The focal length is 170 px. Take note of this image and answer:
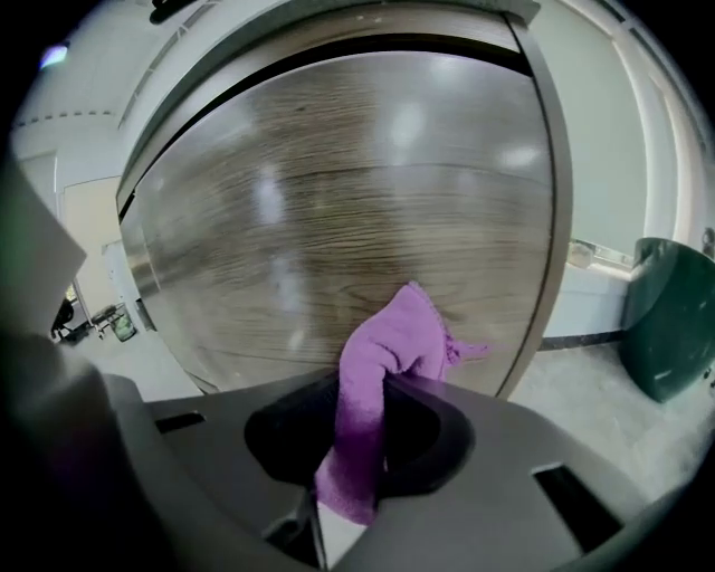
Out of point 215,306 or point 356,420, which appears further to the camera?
point 215,306

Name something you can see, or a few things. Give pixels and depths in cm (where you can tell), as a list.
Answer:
- purple cloth (384,368): 9.6 cm
- sink cabinet (334,212): 8.4 cm
- dark green bin (670,317)

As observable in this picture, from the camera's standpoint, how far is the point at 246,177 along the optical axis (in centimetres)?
7.9

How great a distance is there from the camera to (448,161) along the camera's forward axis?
68mm

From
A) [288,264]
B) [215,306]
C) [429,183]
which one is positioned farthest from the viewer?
[215,306]

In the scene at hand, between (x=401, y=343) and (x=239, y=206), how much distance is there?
0.438 ft

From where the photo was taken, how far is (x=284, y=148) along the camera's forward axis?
72 millimetres

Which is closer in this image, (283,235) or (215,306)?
(283,235)

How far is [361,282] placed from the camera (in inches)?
3.91

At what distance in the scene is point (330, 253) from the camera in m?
0.09

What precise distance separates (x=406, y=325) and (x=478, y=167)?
4.00 inches

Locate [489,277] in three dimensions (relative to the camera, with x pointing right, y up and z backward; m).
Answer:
(0.081, 0.006, -0.090)

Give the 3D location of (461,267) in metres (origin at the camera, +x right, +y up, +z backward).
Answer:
(0.060, 0.012, -0.089)

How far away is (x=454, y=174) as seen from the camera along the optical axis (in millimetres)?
70

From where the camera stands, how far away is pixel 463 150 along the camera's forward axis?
0.212 ft

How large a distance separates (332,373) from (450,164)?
13.3cm

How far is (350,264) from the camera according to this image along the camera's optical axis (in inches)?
3.77

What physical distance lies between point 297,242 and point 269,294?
0.140 feet
